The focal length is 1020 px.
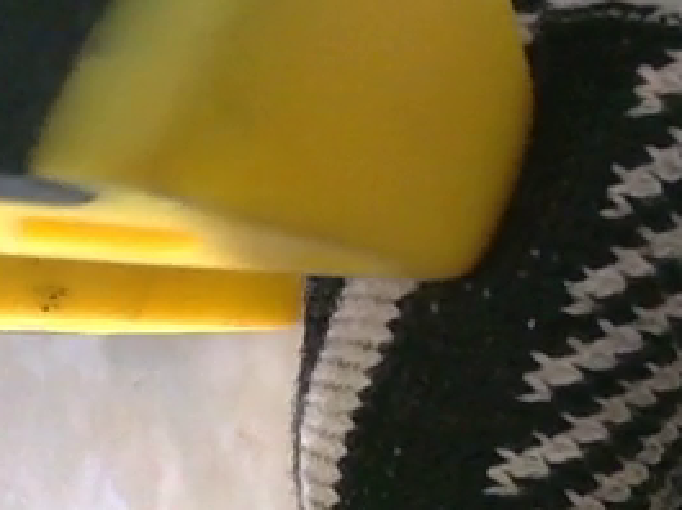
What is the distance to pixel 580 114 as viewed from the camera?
72mm

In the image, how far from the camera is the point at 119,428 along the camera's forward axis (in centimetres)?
16.9

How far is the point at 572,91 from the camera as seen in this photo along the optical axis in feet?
0.24

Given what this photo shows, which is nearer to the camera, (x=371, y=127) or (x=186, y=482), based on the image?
(x=371, y=127)

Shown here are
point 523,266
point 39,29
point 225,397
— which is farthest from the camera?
point 225,397

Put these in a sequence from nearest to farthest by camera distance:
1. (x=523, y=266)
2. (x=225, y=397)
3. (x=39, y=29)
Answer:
(x=39, y=29) < (x=523, y=266) < (x=225, y=397)

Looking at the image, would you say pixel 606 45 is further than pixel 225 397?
No

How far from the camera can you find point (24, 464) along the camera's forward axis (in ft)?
0.61

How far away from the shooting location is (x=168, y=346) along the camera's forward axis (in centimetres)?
16.4

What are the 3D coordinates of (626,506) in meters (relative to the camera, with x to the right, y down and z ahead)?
(0.021, 0.018, 0.072)

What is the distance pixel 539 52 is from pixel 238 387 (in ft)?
0.29

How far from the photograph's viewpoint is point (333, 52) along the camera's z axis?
5.1cm

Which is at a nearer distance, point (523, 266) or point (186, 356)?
point (523, 266)

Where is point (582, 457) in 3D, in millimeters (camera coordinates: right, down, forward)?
(17, 14, 70)

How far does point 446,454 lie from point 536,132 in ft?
0.08

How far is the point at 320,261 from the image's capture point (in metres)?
0.06

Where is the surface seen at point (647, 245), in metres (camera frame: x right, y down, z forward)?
(0.022, -0.001, 0.070)

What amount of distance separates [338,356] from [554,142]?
2.4 centimetres

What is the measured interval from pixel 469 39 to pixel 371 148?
0.039 ft

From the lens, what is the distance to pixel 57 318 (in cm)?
12.3

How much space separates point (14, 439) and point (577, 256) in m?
0.15

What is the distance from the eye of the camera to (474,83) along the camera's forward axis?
0.06 meters
